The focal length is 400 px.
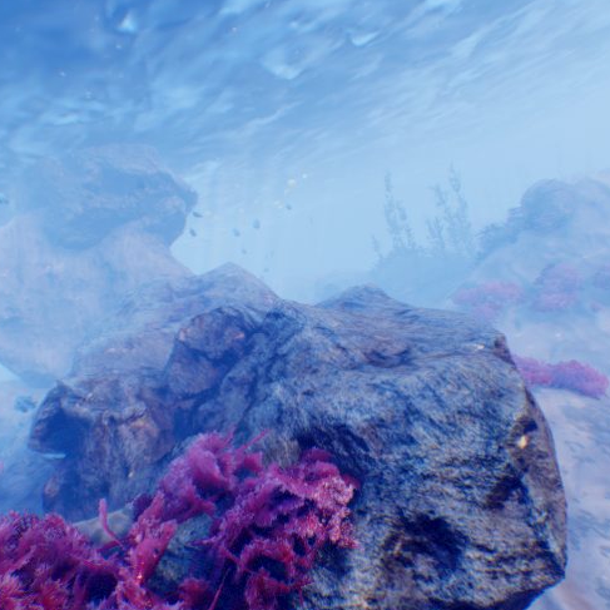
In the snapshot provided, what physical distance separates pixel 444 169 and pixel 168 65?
75.2m

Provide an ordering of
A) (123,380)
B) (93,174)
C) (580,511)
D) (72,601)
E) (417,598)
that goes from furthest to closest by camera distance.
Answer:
(93,174), (123,380), (580,511), (417,598), (72,601)

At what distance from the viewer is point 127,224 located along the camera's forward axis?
66.0 ft

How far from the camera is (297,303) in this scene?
7.61 m

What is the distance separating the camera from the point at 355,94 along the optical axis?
23395 mm

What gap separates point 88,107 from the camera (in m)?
15.8

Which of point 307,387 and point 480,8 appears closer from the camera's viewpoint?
point 307,387

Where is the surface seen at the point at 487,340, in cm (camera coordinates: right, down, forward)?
(254, 49, 557)

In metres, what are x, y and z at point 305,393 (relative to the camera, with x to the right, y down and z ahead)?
(0.00, 1.12, 5.01)

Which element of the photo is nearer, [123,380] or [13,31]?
[123,380]

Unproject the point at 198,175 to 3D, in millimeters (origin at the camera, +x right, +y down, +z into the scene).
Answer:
(-8059, -9723, 30368)

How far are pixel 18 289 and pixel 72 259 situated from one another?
2621 mm

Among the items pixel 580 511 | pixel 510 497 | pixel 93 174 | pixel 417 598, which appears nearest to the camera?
pixel 417 598

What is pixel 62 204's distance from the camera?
1922 cm

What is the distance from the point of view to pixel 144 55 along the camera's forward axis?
13.6 meters

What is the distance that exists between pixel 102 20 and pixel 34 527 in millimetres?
13327

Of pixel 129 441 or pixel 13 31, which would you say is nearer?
pixel 129 441

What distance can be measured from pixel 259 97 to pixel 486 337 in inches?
721

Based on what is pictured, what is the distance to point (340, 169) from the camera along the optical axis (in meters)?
45.6

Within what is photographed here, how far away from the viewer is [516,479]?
3.75m

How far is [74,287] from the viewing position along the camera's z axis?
19.0 meters

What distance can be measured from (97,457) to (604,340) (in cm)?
1459

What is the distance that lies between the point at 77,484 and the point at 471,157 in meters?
80.2
